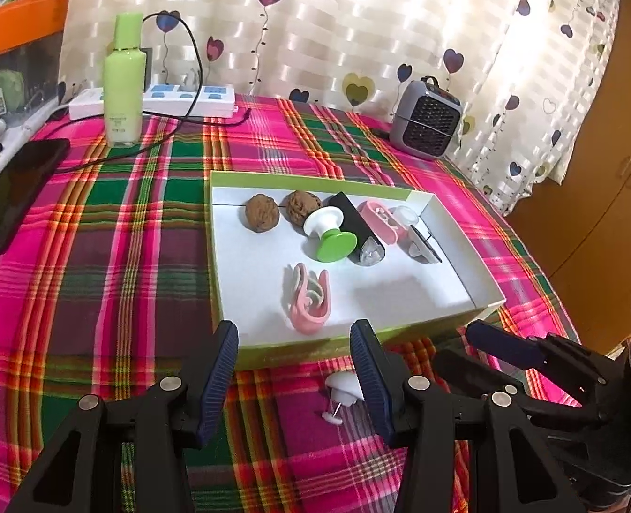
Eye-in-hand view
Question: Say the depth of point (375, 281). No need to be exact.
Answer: It's about 23 cm away.

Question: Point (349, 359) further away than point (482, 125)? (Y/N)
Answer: N.

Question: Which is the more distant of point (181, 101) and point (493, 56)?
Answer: Point (493, 56), it's more distant.

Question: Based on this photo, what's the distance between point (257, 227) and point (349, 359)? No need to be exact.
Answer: About 12 cm, straight-line.

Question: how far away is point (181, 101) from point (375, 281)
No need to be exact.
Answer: Somewhere around 33 cm.

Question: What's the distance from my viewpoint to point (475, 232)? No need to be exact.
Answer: 36 cm from the camera.

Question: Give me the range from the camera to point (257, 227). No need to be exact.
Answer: 22 cm.

